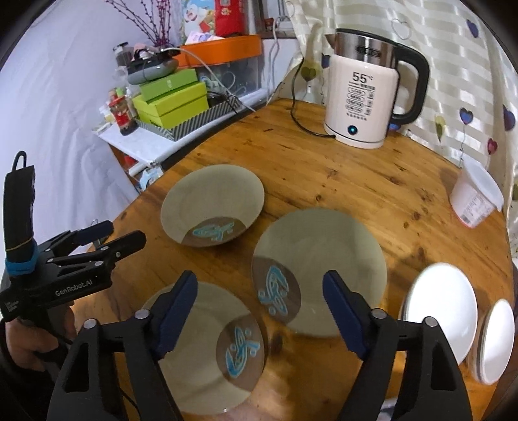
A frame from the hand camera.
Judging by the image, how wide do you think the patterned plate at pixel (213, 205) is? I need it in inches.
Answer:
~5.9 inches
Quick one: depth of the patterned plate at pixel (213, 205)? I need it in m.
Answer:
~0.275 meters
